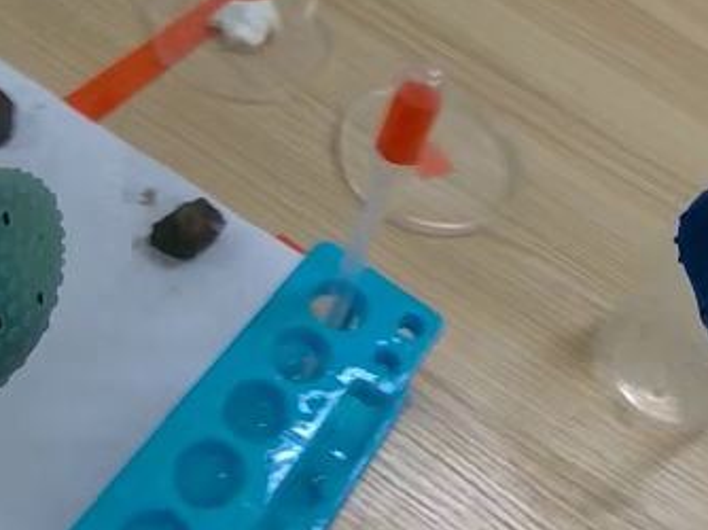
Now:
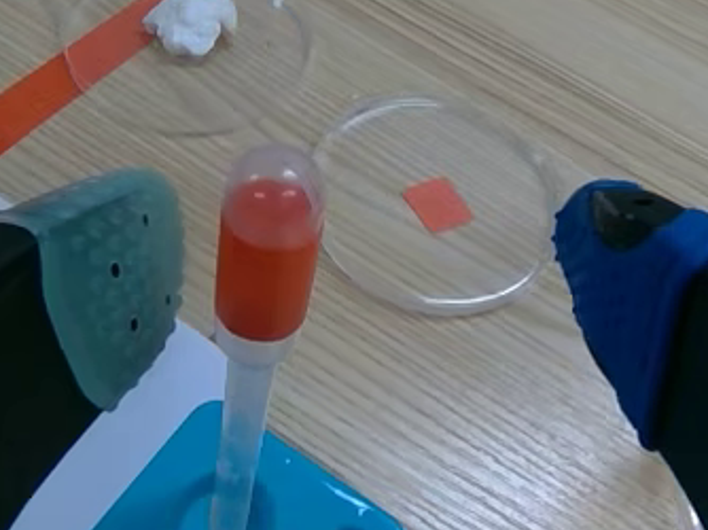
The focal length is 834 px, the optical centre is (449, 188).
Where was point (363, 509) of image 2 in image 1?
[416, 305]
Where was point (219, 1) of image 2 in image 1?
[267, 6]
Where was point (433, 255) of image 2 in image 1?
[427, 194]
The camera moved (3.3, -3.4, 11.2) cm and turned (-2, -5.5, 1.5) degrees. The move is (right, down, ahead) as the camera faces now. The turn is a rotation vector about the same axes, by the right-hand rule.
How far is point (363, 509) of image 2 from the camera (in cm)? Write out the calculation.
In image 1: (416, 305)
Lens distortion: small
Without the rotation = (416, 305) rotated by (2, 5.5, -1.5) degrees = (499, 275)
Disparity in y = 275 - 509 = -234 px
Pixels from centre = 275 - 188 = 87 px
Depth = (focal length × move down - pixels from centre × move ahead) / disparity = (834 × (-3.4) - 87 × 11.2) / (-234) = (-2835.6 - 974.4) / (-234) = -3810 / (-234) = 16.3 cm
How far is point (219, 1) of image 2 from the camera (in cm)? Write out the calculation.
In image 1: (267, 6)
Lens distortion: small
Without the rotation = (267, 6) rotated by (2, 5.5, -1.5) degrees = (343, -18)
Disparity in x = 343 - 219 = 124 px
Pixels from centre = 343 - 449 = -106 px
Depth = (focal length × move right - pixels from centre × move ahead) / disparity = (834 × 3.3 - (-106) × 11.2) / 124 = (2752.2 - (-1187.2)) / 124 = 3939.4 / 124 = 31.8 cm
